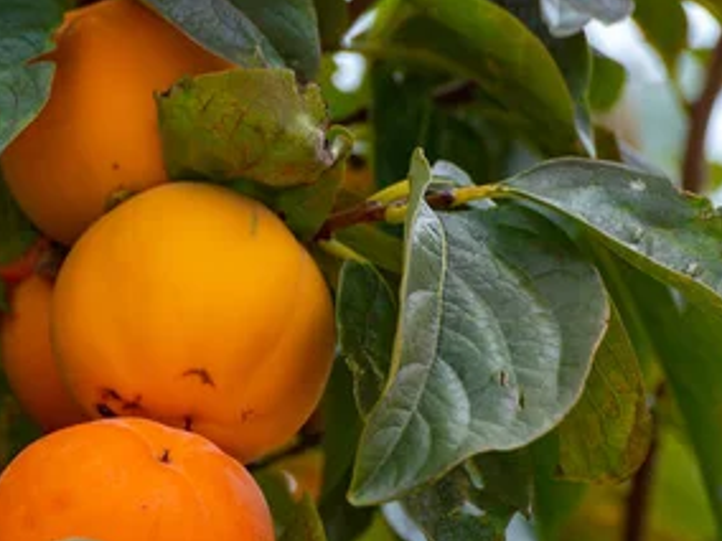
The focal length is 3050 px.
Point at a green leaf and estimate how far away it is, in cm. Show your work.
Pixel: (479, 344)
Edges: (390, 499), (535, 227)
Span in pixels = √((535 − 390)² + (499 − 227)²) = 308 px
Real span ≈ 7.5 cm
Distance from the camera = focal length × real span ÷ span in pixels = 3050 × 7.5 ÷ 308 = 74.3 cm
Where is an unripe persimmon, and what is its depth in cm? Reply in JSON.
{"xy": [148, 527], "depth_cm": 73.2}
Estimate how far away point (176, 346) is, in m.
0.770
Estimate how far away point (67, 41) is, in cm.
83.3
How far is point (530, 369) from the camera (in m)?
0.745
